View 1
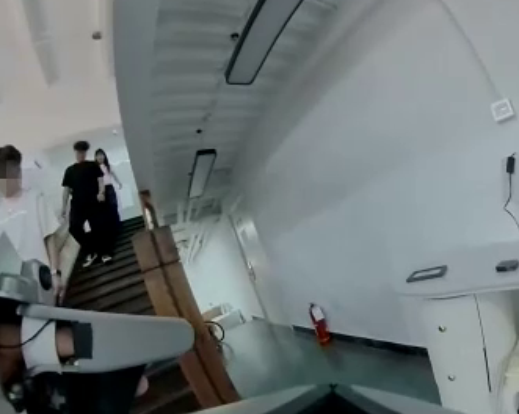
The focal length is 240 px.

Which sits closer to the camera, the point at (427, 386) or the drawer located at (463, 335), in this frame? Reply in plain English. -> It looks like the drawer located at (463, 335) is nearer.
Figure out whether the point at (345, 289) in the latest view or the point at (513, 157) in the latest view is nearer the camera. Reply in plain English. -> The closer one is the point at (513, 157) in the latest view.
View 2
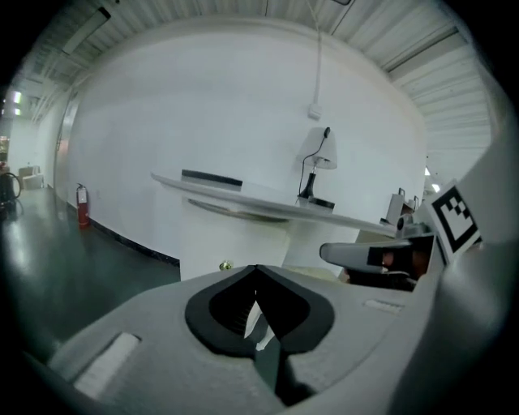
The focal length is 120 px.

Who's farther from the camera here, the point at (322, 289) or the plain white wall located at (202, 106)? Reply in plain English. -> The plain white wall located at (202, 106) is the farther one.
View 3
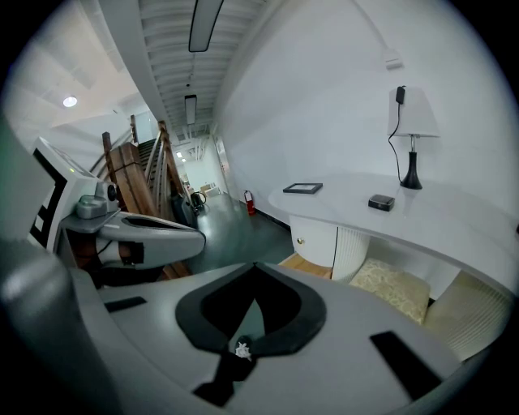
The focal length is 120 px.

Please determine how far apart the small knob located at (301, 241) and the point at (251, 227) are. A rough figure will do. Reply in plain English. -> Somewhere around 1.4 m.
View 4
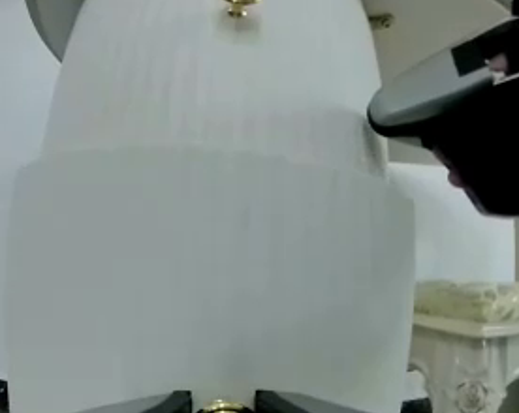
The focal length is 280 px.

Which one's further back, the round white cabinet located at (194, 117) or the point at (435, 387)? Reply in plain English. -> My answer is the point at (435, 387).
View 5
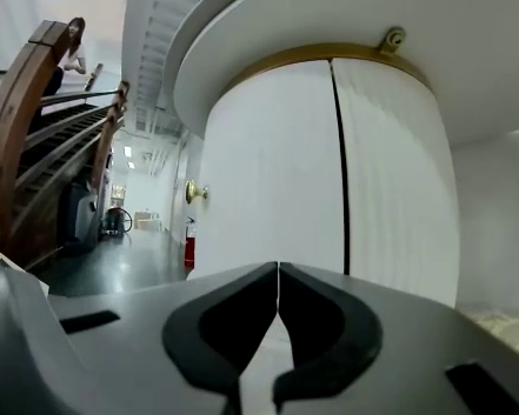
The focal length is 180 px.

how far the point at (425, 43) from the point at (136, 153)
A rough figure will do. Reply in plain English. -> They're about 5.3 m apart.
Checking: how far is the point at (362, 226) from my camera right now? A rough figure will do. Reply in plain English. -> It's roughly 0.1 m from the lens.
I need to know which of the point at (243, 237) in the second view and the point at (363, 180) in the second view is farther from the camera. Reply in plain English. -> The point at (363, 180) in the second view sits farther back.
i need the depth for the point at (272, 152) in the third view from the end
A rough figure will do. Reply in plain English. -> Maybe 1.3 m.
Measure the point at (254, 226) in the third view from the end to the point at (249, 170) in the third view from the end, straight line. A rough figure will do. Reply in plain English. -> Close to 0.9 m.
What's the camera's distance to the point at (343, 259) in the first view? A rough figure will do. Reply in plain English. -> 1.8 m.
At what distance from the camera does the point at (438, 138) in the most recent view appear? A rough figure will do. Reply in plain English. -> I'd say 0.1 m.
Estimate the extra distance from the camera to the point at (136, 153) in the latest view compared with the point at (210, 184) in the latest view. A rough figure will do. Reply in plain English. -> Roughly 3.9 m farther from the camera.
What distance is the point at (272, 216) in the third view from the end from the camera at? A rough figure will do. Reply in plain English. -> 1.8 m, roughly.
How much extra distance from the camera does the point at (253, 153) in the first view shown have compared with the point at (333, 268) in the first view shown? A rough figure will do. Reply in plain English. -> The point at (253, 153) in the first view shown sits 1.1 m further back.
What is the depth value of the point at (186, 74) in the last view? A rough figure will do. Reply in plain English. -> It's about 0.2 m away.
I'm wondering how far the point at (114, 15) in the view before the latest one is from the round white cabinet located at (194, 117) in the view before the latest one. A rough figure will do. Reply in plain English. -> I get 0.1 m.
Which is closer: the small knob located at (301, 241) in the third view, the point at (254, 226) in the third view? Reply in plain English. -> Looks like the small knob located at (301, 241) in the third view.
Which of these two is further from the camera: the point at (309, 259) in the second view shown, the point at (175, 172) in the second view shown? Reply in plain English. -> The farther one is the point at (309, 259) in the second view shown.
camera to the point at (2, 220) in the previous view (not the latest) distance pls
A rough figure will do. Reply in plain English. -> The point at (2, 220) in the previous view (not the latest) sits about 0.6 m away.
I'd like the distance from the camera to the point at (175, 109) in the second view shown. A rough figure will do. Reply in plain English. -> Around 0.6 m.
